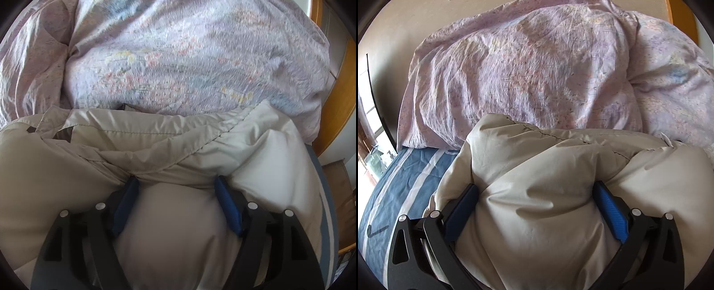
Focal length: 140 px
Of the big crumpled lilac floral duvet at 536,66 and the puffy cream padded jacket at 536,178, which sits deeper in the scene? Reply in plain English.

The more distant is the big crumpled lilac floral duvet.

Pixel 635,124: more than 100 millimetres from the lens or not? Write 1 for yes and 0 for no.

1

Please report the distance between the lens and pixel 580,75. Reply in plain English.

Somewhere near 167 millimetres.

